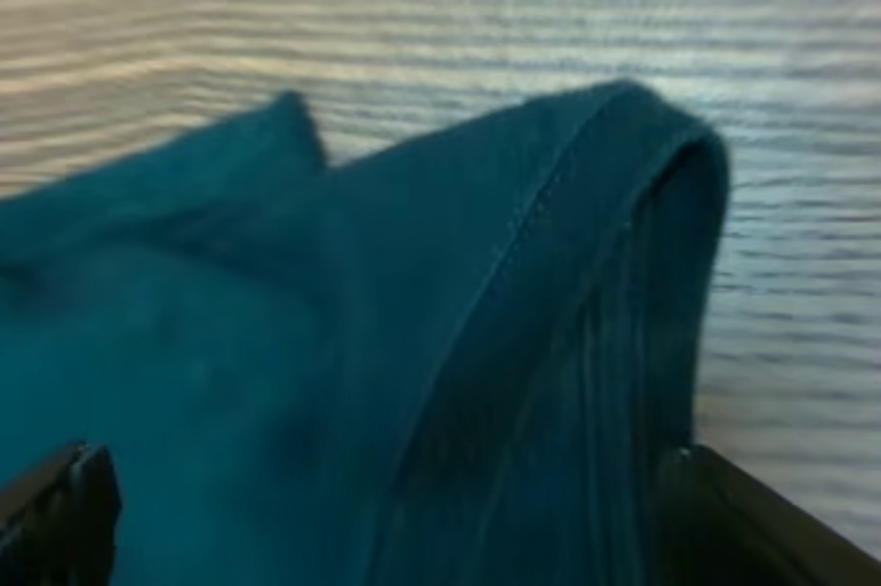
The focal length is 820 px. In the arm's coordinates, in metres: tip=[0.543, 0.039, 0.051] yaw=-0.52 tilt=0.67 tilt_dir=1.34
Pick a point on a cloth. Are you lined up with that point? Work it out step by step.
Cloth: at (364, 347)
Where the gripper would land if it went straight down: (448, 445)
Error right in the image ≈ -0.016 m
Error up in the image ≈ 0.017 m
Image right, in the arm's axes = (cos(yaw), sin(yaw)) = (cos(-0.52), sin(-0.52)) = (0.868, -0.497)
Image up, in the arm's axes = (-sin(yaw), cos(yaw)) = (0.497, 0.868)
Move = error right · image right + error up · image up = -0.016 · (0.868, -0.497) + 0.017 · (0.497, 0.868) = (-0.005, 0.023) m
New position = tip + move = (0.543, 0.039) + (-0.005, 0.023) = (0.538, 0.062) m
Length of the move = √((-0.005)² + 0.023²) = 0.024 m
Lined up (within 0.02 m)? 0.024 ≥ 0.02, so no
